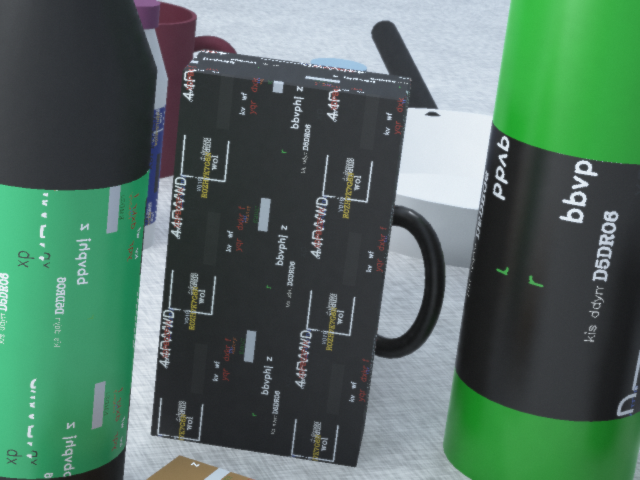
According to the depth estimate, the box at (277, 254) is 68.4 cm from the camera.
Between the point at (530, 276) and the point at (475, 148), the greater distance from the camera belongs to the point at (475, 148).
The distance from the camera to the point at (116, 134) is 55.4 cm.
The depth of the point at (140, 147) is 56.8 cm.
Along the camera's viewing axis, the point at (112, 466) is 60.7 cm out.
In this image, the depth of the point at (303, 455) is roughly 71.1 cm.
